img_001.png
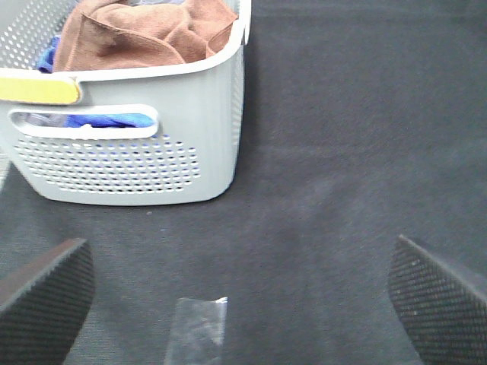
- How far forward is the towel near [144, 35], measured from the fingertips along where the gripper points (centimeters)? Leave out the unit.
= 35.8
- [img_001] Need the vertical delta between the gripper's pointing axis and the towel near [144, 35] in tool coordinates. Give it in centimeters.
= 5.9 up
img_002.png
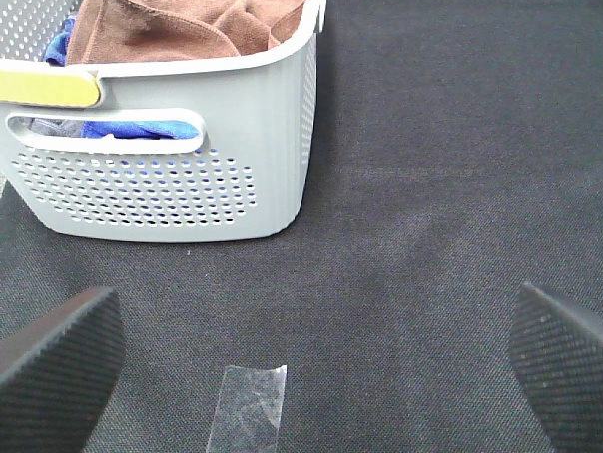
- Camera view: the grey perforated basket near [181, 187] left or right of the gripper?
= left
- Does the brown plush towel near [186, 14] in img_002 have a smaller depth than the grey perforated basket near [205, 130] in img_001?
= No.
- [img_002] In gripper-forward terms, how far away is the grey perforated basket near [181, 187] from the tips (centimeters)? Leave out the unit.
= 23.7
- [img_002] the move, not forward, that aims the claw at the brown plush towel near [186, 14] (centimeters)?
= 12.0 to the left, 6.2 up
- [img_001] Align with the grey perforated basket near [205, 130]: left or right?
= left
